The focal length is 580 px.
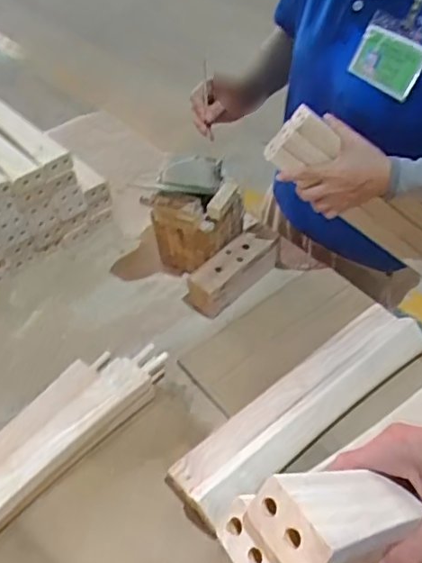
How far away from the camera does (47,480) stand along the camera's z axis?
66.4cm

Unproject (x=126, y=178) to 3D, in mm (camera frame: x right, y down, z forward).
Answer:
(-161, -195, 1113)

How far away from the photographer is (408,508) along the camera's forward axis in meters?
0.38

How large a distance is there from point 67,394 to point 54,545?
0.556ft

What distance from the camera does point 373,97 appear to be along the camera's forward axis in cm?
74.5

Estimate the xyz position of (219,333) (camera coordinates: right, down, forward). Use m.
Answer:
(0.012, 0.073, 0.819)

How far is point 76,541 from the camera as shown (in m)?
0.66

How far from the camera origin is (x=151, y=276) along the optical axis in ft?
3.00

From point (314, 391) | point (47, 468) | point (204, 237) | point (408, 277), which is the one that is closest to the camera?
point (47, 468)

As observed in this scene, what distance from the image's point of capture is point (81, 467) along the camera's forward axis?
2.318 ft

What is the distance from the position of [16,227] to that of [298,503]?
26.76 inches

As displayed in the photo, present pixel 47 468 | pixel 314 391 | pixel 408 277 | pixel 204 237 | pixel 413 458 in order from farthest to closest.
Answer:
pixel 408 277, pixel 204 237, pixel 314 391, pixel 47 468, pixel 413 458

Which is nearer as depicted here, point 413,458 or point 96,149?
point 413,458

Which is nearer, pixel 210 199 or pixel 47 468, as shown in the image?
pixel 47 468

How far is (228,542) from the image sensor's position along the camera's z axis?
0.33 meters

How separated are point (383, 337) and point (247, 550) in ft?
1.63

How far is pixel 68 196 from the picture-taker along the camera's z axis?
2.943 feet

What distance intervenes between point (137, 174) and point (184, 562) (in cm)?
69.2

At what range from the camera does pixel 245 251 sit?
33.59 inches

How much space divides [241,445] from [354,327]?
0.22 meters

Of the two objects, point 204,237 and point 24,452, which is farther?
point 204,237

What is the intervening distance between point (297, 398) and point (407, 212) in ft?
0.96

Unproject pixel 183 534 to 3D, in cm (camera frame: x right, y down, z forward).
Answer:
(-3.1, 28.4, 66.4)
